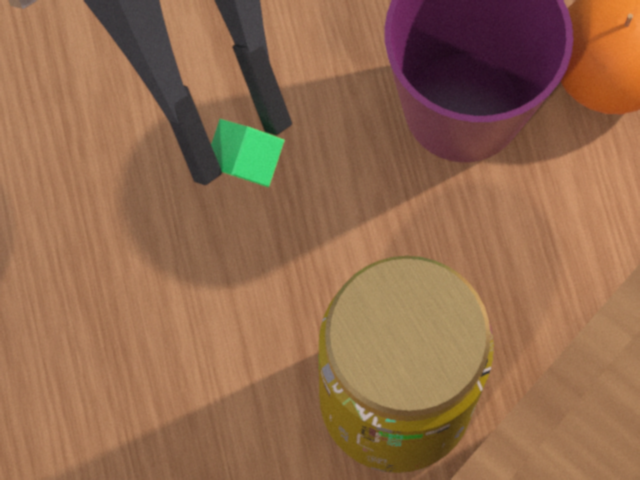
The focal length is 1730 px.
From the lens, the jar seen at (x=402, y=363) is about 70.9 cm away.
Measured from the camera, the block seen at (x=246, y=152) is 65.0 cm away.
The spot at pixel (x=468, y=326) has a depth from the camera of 71.3 cm.
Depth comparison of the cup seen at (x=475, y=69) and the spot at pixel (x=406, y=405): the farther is the cup seen at (x=475, y=69).
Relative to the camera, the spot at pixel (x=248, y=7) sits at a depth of 64.0 cm.
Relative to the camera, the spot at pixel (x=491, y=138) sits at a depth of 82.0 cm.
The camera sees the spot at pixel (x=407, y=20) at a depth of 82.5 cm.
